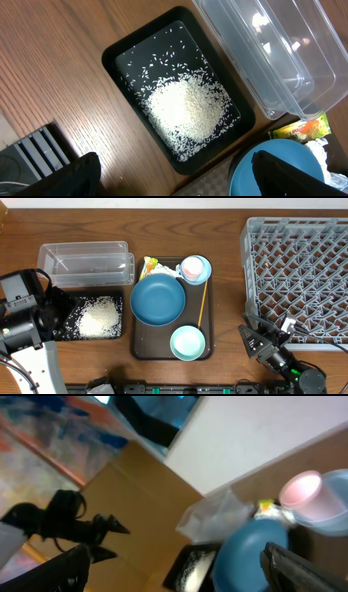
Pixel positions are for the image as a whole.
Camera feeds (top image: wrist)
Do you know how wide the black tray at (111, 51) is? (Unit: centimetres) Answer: I'd say 19.9 centimetres.
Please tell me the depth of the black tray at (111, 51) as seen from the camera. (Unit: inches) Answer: It's about 12.9 inches away.
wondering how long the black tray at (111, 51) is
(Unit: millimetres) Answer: I'd put the black tray at (111, 51) at 291 millimetres.
